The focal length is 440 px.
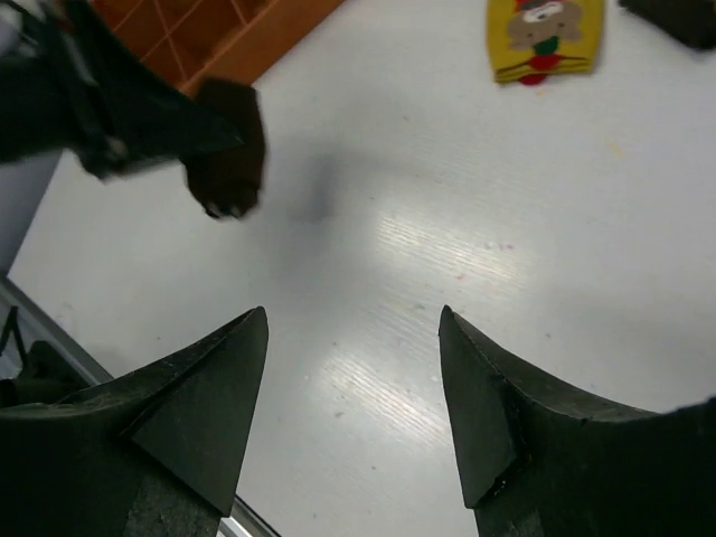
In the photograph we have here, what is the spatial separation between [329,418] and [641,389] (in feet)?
0.728

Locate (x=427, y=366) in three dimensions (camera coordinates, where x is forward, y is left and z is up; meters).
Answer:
(0.328, -0.045, -0.075)

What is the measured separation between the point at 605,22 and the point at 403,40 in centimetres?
16.5

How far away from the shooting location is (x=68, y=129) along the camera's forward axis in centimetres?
25.7

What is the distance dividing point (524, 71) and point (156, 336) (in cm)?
42.7

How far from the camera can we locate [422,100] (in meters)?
0.376

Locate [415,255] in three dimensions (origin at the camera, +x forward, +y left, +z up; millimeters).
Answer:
(350, -38, 8)

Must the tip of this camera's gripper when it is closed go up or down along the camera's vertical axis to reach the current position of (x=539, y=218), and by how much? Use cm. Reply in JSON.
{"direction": "up", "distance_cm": 5.2}

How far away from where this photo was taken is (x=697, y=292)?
264 mm

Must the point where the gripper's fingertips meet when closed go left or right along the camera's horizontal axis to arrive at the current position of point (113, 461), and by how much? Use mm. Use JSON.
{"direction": "left", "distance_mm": 30}

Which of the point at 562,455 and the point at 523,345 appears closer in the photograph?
the point at 562,455

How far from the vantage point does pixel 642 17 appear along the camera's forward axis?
30.8cm

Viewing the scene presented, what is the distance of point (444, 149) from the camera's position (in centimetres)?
35.8

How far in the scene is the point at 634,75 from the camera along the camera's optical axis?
304 millimetres

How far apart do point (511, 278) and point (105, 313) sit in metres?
0.452

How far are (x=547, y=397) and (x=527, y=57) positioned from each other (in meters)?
0.318

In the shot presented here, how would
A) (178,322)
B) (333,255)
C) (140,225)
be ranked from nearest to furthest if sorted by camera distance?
(333,255)
(178,322)
(140,225)

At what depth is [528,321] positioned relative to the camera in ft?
0.994

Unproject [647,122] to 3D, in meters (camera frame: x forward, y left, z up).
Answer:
(0.295, -0.190, 0.097)

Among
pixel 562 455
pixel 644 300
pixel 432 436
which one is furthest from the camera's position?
pixel 432 436

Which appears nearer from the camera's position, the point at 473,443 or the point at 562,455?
the point at 562,455

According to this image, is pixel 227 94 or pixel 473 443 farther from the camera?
pixel 227 94

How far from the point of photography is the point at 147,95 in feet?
0.929

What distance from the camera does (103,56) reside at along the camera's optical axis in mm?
261

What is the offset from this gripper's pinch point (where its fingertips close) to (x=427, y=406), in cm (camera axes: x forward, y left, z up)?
(17.3, -5.0, -8.4)

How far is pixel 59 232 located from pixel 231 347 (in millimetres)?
611

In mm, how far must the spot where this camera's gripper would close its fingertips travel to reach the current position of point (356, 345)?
213
